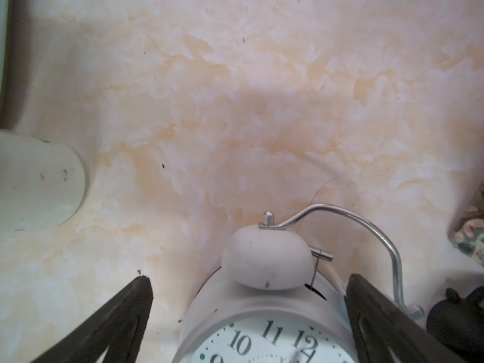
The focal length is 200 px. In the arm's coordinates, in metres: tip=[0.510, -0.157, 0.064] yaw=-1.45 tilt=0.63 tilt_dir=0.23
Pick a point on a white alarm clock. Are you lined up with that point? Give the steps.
White alarm clock: pixel (266, 333)
Spot straight below the gripper: (250, 262)
Offset right in the image: about 0.009 m
Offset up in the image: about -0.014 m
Image right, in the arm's axes = (cos(yaw), sin(yaw)) = (cos(-1.45), sin(-1.45)) = (0.121, -0.993)
Image up, in the arm's axes = (-sin(yaw), cos(yaw)) = (0.993, 0.121)
Move = offset right * image right + offset up * image up = 0.009 * (0.121, -0.993) + (-0.014) * (0.993, 0.121) = (-0.013, -0.011) m
Target = tip + move = (0.510, -0.157) + (-0.013, -0.011) = (0.497, -0.168) m
Distance to move = sqrt((-0.013)^2 + (-0.011)^2) = 0.017 m
Lined up (within 0.02 m)? 0.017 < 0.02, so yes
